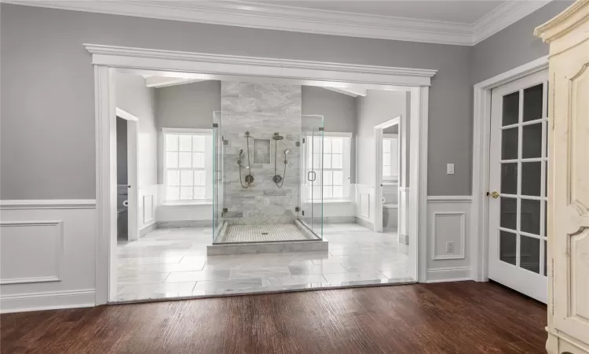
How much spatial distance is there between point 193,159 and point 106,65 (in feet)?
12.2

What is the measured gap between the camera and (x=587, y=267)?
60.1 inches

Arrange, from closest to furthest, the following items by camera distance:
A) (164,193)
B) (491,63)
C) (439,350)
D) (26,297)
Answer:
1. (439,350)
2. (26,297)
3. (491,63)
4. (164,193)

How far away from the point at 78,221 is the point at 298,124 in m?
4.05

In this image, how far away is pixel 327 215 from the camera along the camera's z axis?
6.36 m

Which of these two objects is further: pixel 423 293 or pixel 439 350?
pixel 423 293

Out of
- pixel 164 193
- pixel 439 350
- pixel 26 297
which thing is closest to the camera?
pixel 439 350

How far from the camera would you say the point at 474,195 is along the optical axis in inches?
119

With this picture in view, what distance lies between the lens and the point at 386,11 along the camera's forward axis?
2707mm

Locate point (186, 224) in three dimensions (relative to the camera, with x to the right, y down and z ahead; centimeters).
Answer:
(-213, 94, 595)

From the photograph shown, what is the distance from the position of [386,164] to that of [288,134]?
211 centimetres

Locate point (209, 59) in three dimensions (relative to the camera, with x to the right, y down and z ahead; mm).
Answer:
(-734, -1012, 2604)

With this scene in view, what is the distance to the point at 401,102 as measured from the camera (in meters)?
4.72

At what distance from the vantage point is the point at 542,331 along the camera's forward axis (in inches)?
79.9

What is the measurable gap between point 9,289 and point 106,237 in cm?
76

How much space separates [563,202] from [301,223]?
4.05 meters

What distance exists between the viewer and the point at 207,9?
258 cm

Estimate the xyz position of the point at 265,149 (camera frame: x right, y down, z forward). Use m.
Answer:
(-0.54, -0.51, 5.68)

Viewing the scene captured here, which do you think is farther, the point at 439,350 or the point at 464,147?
the point at 464,147

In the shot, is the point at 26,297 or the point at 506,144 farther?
the point at 506,144

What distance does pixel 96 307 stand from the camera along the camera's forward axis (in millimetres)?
2404

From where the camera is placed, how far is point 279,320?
2197 millimetres

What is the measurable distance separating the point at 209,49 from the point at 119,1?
772mm
